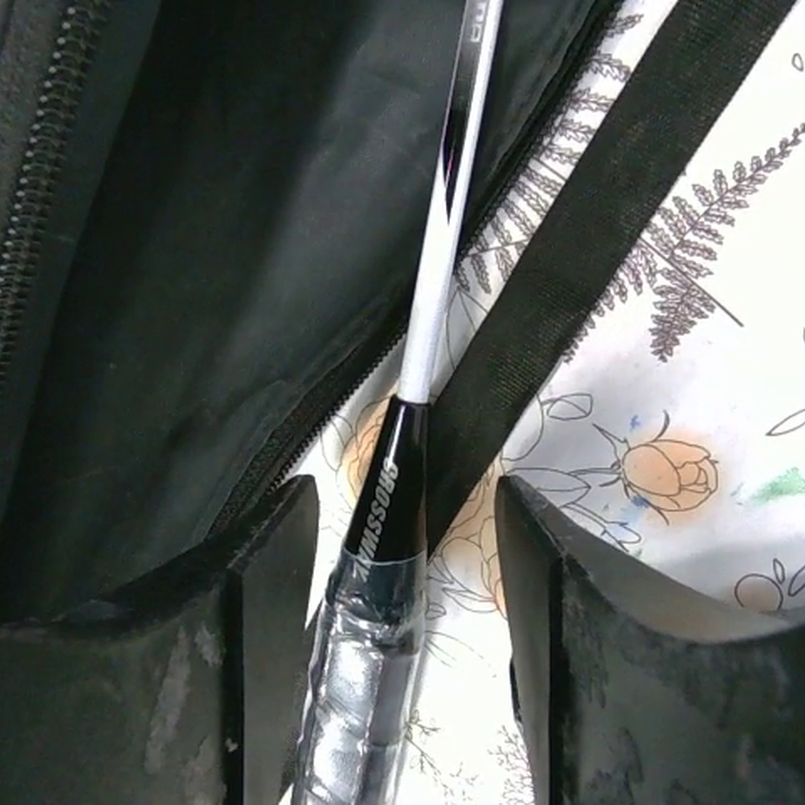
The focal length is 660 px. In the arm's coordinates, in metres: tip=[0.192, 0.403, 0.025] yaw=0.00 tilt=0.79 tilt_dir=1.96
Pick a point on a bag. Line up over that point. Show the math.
Bag: at (61, 129)
Going straight down, the gripper lands at: (401, 495)
Gap right in the picture ≈ -0.030 m
Gap up in the picture ≈ 0.069 m
Picture right, in the arm's axes = (cos(yaw), sin(yaw)) = (cos(0.00), sin(0.00)) = (1.000, 0.000)
Picture up, in the arm's axes = (-sin(yaw), cos(yaw)) = (0.000, 1.000)
Move = gap right × picture right + gap up × picture up = -0.030 × (1.000, 0.000) + 0.069 × (0.000, 1.000) = (-0.030, 0.069) m
Target = tip + move = (0.192, 0.403) + (-0.030, 0.069) = (0.162, 0.472) m
Distance to move = √((-0.030)² + 0.069²) = 0.075 m
Already lined up (within 0.02 m)? 0.075 ≥ 0.02, so no
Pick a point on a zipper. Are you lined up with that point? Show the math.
Zipper: at (12, 255)
Going straight down, the gripper lands at: (401, 495)
Gap right in the picture ≈ -0.040 m
Gap up in the picture ≈ 0.051 m
Picture right, in the arm's axes = (cos(yaw), sin(yaw)) = (cos(0.00), sin(0.00)) = (1.000, 0.000)
Picture up, in the arm's axes = (-sin(yaw), cos(yaw)) = (0.000, 1.000)
Move = gap right × picture right + gap up × picture up = -0.040 × (1.000, 0.000) + 0.051 × (0.000, 1.000) = (-0.040, 0.051) m
Target = tip + move = (0.192, 0.403) + (-0.040, 0.051) = (0.152, 0.454) m
Distance to move = √((-0.040)² + 0.051²) = 0.065 m
Lined up (within 0.02 m)? 0.065 ≥ 0.02, so no
